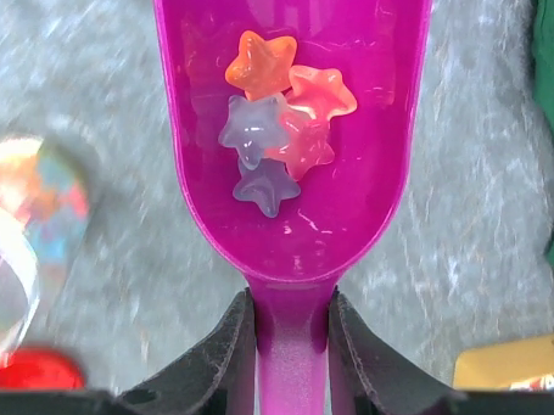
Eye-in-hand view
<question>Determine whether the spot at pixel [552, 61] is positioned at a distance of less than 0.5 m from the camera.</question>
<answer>yes</answer>
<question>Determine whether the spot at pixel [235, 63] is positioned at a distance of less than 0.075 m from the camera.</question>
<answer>no</answer>
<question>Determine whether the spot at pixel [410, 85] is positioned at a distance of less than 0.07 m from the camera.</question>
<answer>no</answer>
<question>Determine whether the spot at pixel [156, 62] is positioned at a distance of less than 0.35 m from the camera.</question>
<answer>yes</answer>
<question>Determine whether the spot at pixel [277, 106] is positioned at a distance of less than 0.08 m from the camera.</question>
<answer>no</answer>
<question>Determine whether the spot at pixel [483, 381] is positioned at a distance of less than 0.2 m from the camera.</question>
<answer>no</answer>
